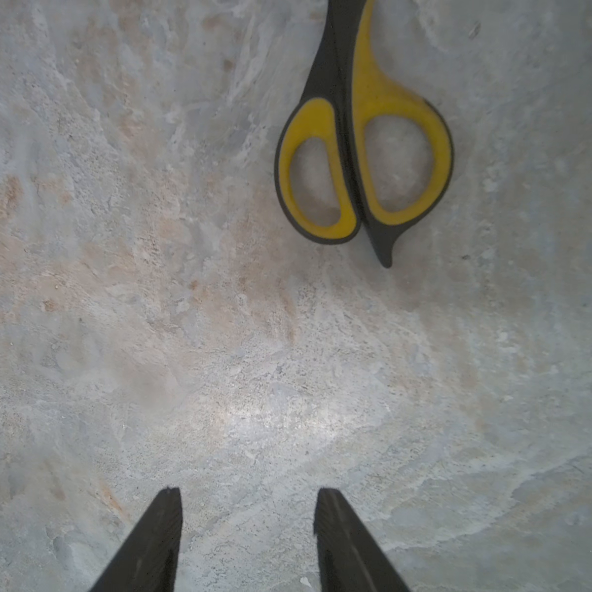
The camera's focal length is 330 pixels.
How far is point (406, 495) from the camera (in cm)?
16.8
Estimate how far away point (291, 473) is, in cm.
18.1
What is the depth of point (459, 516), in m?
0.164
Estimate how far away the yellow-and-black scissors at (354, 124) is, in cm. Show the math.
Actual size: about 6.3 cm
Edge pixels: (298, 104), (452, 159)
Apparent size = sqrt((452 - 298)^2 + (159 - 104)^2) = 164 px
Depth = focal length * actual size / apparent size = 330 * 6.3 / 164 = 12.7 cm
